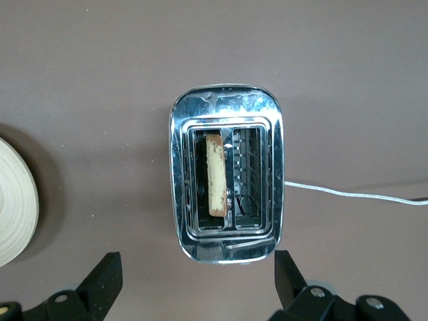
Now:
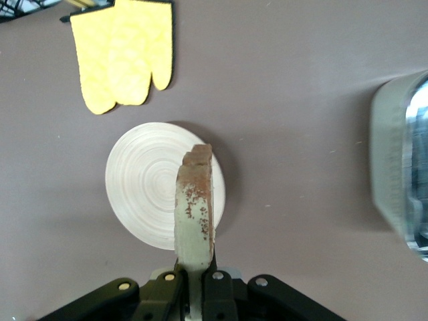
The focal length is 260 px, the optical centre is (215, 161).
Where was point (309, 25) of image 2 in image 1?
[126, 37]
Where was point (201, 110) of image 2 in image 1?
[16, 111]
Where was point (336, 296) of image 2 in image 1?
[164, 301]
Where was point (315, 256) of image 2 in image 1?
[142, 263]
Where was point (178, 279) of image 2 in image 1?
on the gripper
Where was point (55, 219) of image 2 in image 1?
out of view
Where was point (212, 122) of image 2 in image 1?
[29, 126]
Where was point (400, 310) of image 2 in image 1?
[216, 304]
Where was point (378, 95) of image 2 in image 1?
hidden
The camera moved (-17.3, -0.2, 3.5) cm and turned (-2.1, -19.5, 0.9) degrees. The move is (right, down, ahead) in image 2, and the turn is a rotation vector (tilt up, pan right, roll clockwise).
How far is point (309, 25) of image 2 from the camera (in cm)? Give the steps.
Same point in image 1: (126, 37)
Lens distortion: small
With the camera's turn undone = (126, 37) rotated by (2.1, 19.5, -0.9) degrees = (215, 33)
Shift in x = 215 - 309 = -94 px
Pixels from centre = 215 - 215 = 0 px
Depth = (focal length × move right - pixels from centre × move ahead) / shift = (260 × (-17.3) - 0 × 3.5) / (-94) = (-4498 - 0) / (-94) = -4498 / (-94) = 47.9 cm
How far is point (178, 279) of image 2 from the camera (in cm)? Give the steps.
Same point in image 1: it moves with the camera, so can't triangulate
Depth ≈ 11.6 cm
